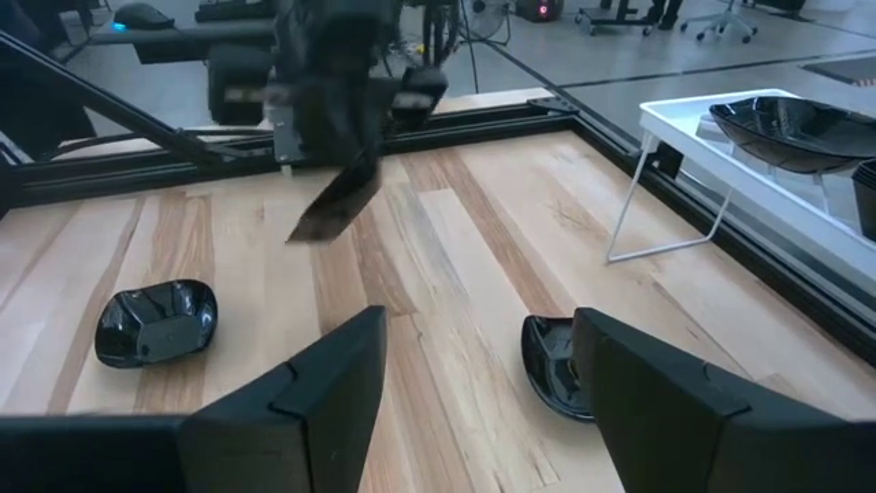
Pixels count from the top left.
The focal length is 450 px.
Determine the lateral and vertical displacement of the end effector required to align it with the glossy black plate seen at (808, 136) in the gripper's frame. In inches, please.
It's 9.2 in to the right and 0.9 in up in the gripper's frame.
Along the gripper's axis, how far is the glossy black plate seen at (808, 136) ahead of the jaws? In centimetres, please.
Approx. 20.4 cm.
